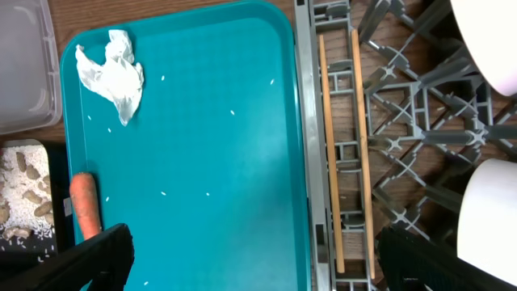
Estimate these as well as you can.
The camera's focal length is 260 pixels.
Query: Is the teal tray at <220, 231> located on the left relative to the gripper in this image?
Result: yes
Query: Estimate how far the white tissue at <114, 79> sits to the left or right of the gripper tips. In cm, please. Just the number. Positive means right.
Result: -16.7
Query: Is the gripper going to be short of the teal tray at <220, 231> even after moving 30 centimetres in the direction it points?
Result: no
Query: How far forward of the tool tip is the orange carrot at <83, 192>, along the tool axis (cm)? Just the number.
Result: 19.6
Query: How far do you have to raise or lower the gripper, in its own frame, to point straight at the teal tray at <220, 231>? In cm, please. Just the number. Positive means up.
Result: -15.2
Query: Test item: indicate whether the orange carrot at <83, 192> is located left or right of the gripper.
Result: left
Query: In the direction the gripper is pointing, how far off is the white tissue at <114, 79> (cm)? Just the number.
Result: 23.4
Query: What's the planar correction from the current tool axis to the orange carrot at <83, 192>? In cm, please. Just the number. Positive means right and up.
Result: [-21.6, -11.8]
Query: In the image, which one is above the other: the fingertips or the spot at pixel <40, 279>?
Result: the fingertips
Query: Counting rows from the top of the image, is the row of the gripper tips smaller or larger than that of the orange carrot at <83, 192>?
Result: larger
